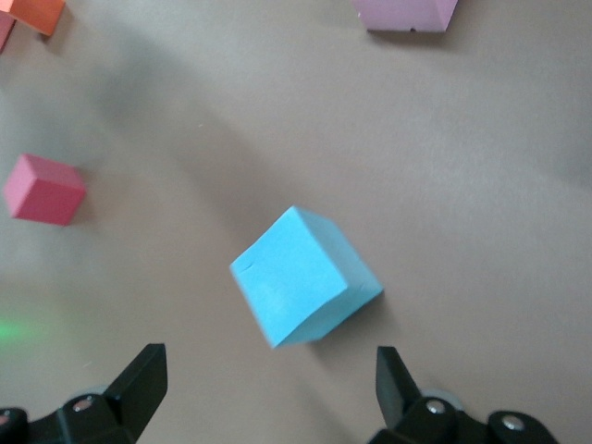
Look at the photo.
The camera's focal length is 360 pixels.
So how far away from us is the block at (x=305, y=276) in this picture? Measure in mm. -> 207 mm
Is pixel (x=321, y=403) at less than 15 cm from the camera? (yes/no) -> no
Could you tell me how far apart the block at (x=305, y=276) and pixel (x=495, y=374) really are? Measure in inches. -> 4.8 in
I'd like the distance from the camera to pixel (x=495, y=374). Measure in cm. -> 20.3 cm
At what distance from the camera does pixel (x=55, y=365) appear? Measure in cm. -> 42.7 cm
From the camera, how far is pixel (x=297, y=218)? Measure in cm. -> 21.8 cm
